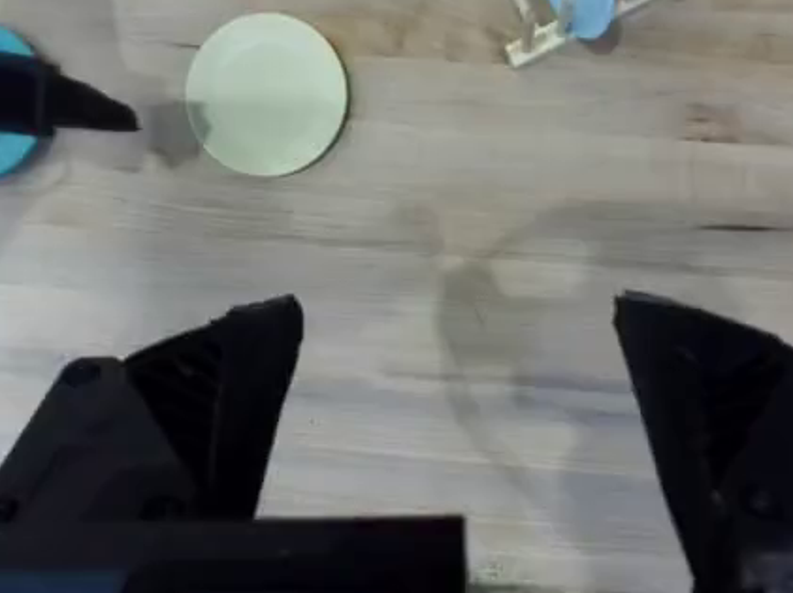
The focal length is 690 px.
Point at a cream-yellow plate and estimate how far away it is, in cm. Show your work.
Pixel: (266, 85)
Edge pixels: (267, 14), (267, 176)
Apparent size = 176 - 14 = 162 px
Physical size ≈ 11.5 cm
Depth = focal length × physical size / apparent size = 690 × 11.5 / 162 = 49.0 cm
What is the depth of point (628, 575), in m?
0.48
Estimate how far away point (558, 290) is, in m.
0.48
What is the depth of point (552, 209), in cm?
48.3
